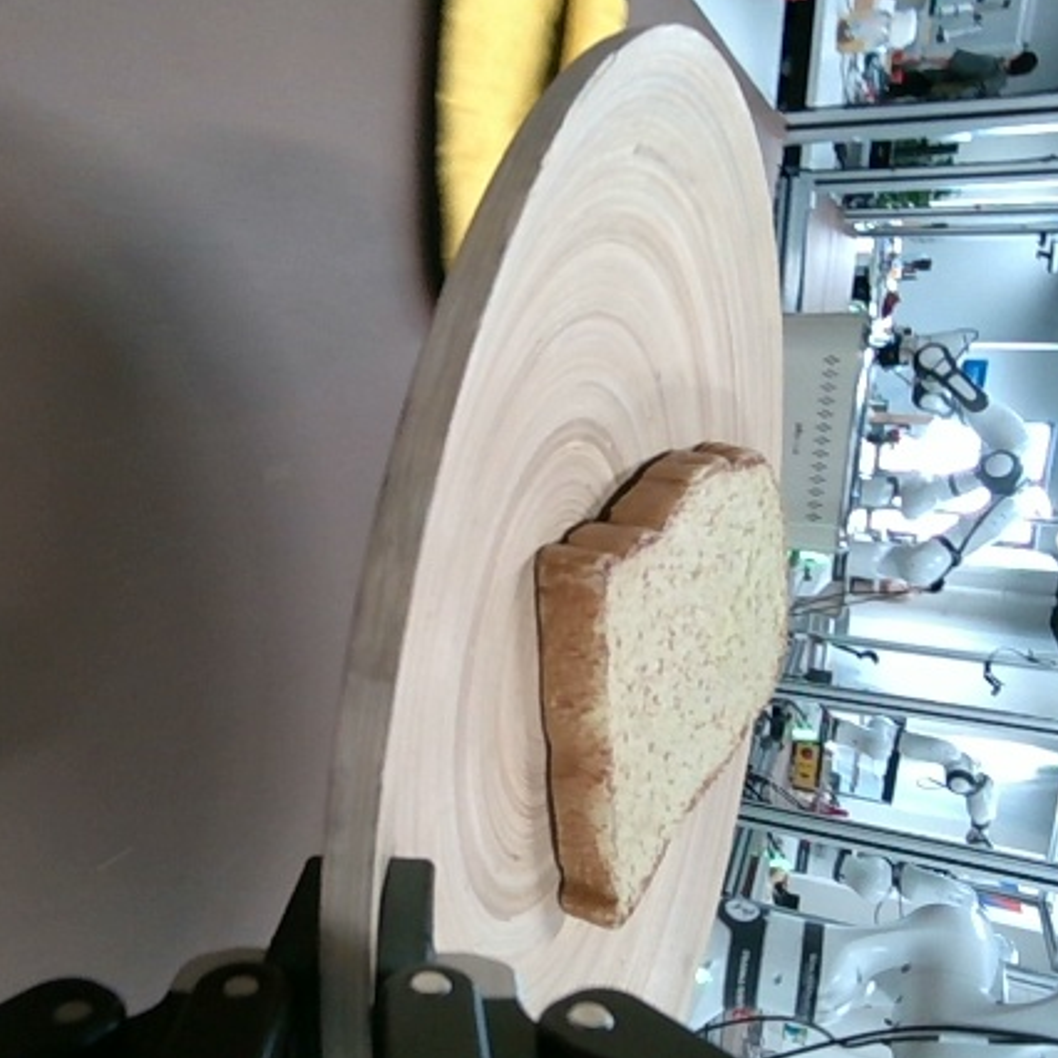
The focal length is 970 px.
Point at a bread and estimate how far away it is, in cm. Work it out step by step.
Pixel: (676, 654)
Edges: (660, 455), (660, 865)
Apparent span = 865 - 455 = 410 px
Physical span ~ 11.5 cm
Distance from the camera = focal length * physical span / apparent span = 970 * 11.5 / 410 = 27.2 cm
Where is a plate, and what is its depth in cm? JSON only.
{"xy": [589, 353], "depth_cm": 22.1}
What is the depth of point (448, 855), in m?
0.20
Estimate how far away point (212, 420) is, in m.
0.32
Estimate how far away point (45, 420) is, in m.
0.25
